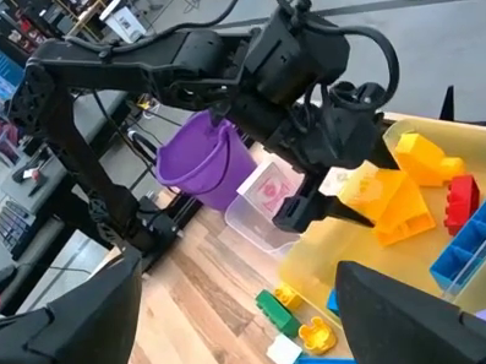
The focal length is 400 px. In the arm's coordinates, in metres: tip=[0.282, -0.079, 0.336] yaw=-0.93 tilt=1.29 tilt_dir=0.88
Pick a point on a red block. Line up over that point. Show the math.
Red block: pixel (464, 191)
Spot straight below the gripper: below the image
Gap right in the image: about 0.092 m
Gap up in the image: about 0.255 m
Image right, in the arm's axes = (cos(yaw), sin(yaw)) = (cos(-0.93), sin(-0.93)) = (0.598, -0.802)
Image up, in the arm's axes = (-sin(yaw), cos(yaw)) = (0.802, 0.598)
Move = gap right * image right + gap up * image up = 0.092 * (0.598, -0.802) + 0.255 * (0.802, 0.598) = (0.260, 0.079) m
Goal = tip + move = (0.282, -0.079) + (0.260, 0.079) = (0.542, 0.000) m
Length of the move = sqrt(0.260^2 + 0.079^2) = 0.272 m
Lined up already (within 0.02 m)? 0.272 >= 0.02, so no
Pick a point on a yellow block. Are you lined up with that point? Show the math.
Yellow block: pixel (284, 293)
Spot straight below the gripper: below the image
Gap right in the image: about -0.143 m
Gap up in the image: about 0.244 m
Image right, in the arm's axes = (cos(yaw), sin(yaw)) = (cos(-0.93), sin(-0.93)) = (0.598, -0.802)
Image up, in the arm's axes = (-sin(yaw), cos(yaw)) = (0.802, 0.598)
Move = gap right * image right + gap up * image up = -0.143 * (0.598, -0.802) + 0.244 * (0.802, 0.598) = (0.110, 0.261) m
Goal = tip + move = (0.282, -0.079) + (0.110, 0.261) = (0.392, 0.182) m
Length of the move = sqrt(0.110^2 + 0.261^2) = 0.283 m
Lined up (within 0.02 m)? 0.283 >= 0.02, so no
